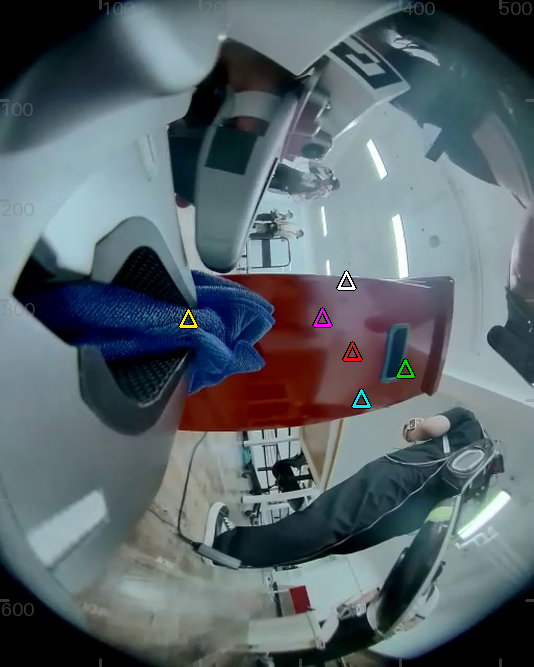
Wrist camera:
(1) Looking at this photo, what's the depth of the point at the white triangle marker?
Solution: 0.160m
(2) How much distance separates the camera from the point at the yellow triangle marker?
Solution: 0.099m
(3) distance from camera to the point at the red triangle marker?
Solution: 0.180m
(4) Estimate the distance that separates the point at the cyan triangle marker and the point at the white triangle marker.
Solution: 0.157m
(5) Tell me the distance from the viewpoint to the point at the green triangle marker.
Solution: 0.188m
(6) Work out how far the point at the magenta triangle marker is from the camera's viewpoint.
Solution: 0.148m
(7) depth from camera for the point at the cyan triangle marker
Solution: 0.191m
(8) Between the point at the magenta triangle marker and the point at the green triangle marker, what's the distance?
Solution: 0.168m
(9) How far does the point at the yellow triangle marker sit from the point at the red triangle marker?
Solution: 0.178m
